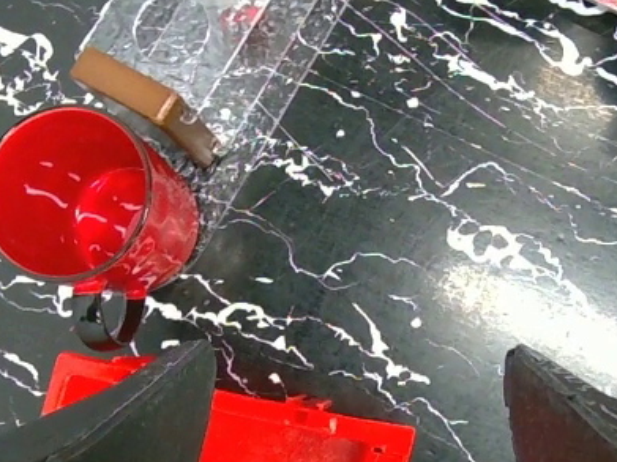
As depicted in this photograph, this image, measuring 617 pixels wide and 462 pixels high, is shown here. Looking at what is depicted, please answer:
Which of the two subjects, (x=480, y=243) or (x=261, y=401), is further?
(x=480, y=243)

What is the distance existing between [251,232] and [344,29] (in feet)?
0.469

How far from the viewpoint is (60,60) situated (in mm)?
426

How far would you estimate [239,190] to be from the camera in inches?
15.41

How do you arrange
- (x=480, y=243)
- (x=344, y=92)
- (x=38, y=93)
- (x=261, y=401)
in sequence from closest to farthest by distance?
(x=261, y=401) → (x=480, y=243) → (x=344, y=92) → (x=38, y=93)

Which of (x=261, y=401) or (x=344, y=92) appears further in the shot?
(x=344, y=92)

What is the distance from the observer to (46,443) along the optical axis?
0.085 m

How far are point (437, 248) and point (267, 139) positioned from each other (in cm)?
12.6

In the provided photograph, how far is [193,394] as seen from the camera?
0.132 m

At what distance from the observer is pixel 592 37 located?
1.239ft

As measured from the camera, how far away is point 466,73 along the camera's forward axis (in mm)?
385

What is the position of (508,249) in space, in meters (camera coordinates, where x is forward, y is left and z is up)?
(0.360, -0.120, -0.011)

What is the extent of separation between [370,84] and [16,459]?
345 millimetres

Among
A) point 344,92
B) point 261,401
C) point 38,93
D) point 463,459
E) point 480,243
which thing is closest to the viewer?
point 261,401

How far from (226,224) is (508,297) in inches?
6.99

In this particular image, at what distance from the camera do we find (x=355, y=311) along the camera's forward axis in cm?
36.7

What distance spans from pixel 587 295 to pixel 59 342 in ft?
1.059

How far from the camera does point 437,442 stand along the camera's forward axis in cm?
34.5

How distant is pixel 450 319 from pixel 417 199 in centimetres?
7.6

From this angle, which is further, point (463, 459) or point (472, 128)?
point (472, 128)

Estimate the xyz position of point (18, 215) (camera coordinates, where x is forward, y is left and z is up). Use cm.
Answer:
(33.3, 14.9, 0.8)

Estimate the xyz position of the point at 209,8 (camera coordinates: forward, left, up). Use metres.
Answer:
(0.338, 0.051, 0.116)

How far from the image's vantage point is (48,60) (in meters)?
0.427
